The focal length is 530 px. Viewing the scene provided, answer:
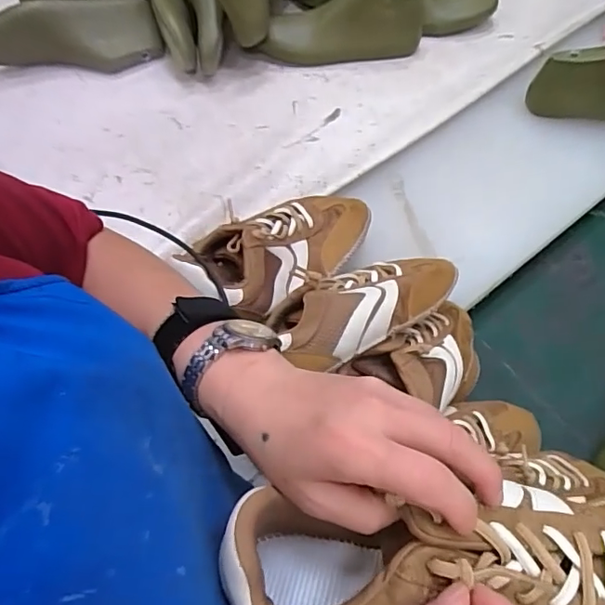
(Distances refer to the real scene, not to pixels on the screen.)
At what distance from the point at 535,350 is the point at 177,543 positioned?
1.785 ft

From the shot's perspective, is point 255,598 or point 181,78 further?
point 181,78

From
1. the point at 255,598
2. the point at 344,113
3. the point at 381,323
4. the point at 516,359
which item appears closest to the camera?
the point at 255,598

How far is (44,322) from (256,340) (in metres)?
0.11

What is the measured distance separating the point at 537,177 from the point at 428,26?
1.054ft

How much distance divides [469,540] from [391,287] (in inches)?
11.76

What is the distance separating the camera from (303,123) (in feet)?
2.60

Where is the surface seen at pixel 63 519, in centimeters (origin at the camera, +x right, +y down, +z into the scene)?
(-8.5, 7.7, 18.5)

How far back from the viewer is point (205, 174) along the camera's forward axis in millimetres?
757

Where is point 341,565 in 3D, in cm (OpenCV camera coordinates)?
(2.2, 15.0, 29.3)

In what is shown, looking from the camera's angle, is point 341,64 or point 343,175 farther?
point 341,64

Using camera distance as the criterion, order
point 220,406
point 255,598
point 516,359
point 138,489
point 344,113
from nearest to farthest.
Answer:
1. point 138,489
2. point 255,598
3. point 220,406
4. point 516,359
5. point 344,113

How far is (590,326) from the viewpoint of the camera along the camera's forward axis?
26.62 inches

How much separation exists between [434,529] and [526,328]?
48.8cm

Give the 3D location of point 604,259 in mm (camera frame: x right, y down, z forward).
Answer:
(424, -59, 743)

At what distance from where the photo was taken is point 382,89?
2.784 ft

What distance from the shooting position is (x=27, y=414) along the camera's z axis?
18.3 cm

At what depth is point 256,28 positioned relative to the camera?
80.0 cm

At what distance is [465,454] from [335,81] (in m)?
0.75

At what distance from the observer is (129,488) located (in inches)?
8.17

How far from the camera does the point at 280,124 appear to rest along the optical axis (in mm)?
794

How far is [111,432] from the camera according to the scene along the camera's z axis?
21.0 cm

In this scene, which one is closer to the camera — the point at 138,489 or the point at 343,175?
the point at 138,489
